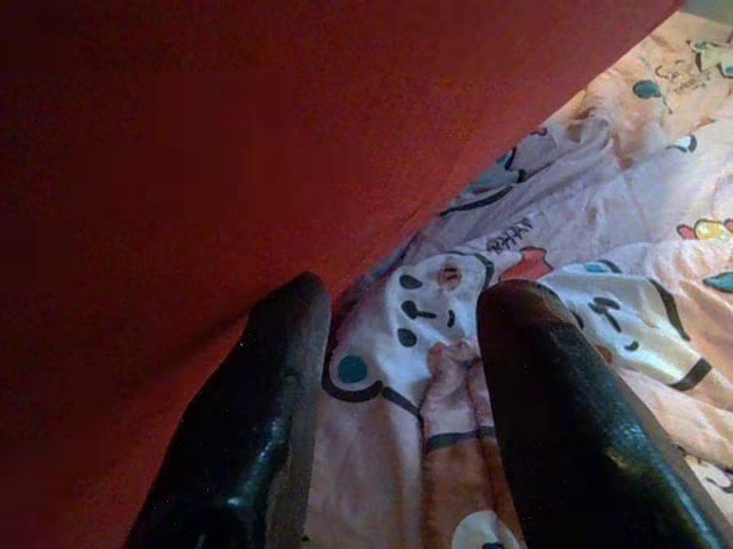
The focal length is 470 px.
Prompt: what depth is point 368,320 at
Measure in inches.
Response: 16.2 in

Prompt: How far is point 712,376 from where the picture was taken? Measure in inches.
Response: 15.0 in

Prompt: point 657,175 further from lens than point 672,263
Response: yes

